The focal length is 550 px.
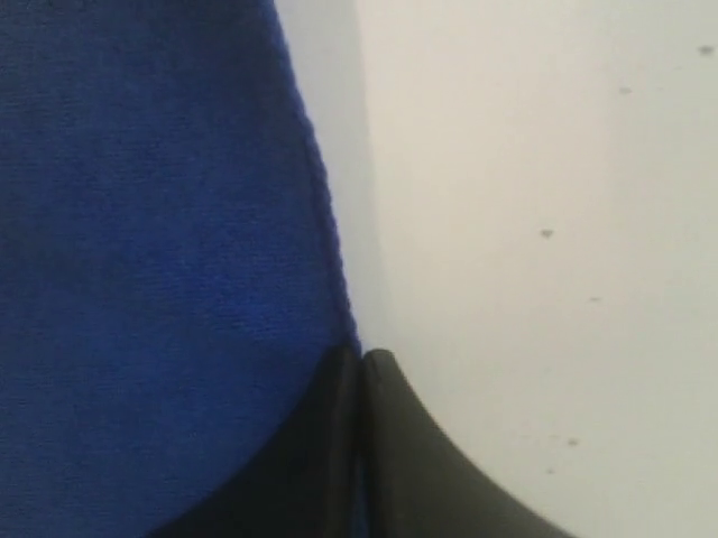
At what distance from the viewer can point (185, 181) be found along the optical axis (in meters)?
0.117

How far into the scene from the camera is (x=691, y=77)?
0.117 meters

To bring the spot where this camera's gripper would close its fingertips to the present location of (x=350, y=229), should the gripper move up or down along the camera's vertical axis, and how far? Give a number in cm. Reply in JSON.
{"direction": "up", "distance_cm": 3.5}

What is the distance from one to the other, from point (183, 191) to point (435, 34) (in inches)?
2.48

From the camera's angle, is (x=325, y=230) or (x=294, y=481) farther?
(x=325, y=230)

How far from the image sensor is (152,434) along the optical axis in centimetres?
12.5

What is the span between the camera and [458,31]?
0.118m

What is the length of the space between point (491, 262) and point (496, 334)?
1.6 cm

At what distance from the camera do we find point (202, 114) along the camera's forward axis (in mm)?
115

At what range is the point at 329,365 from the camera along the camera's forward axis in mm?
106

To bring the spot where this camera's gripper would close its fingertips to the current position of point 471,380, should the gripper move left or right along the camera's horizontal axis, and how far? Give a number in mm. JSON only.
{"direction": "right", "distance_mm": 27}

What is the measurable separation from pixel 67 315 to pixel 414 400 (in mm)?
78

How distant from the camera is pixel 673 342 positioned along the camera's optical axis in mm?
124

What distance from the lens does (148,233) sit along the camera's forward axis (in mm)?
118

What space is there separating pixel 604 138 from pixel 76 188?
0.368ft

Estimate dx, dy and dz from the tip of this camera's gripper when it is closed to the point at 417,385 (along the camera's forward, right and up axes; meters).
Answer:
(0.007, 0.014, 0.000)

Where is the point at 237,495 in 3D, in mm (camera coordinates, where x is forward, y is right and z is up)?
(66, -14, -30)

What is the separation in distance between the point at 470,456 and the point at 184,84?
0.104 metres

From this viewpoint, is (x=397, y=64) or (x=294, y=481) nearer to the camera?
(x=294, y=481)

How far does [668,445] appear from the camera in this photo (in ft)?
0.416

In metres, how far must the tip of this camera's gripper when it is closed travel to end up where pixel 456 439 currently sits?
0.028

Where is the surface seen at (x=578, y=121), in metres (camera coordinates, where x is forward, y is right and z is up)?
(0.119, 0.047, 0.026)

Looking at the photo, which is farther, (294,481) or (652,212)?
(652,212)

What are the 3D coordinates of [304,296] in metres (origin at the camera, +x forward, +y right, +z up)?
(0.120, -0.012, -0.011)

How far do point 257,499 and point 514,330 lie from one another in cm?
7.7
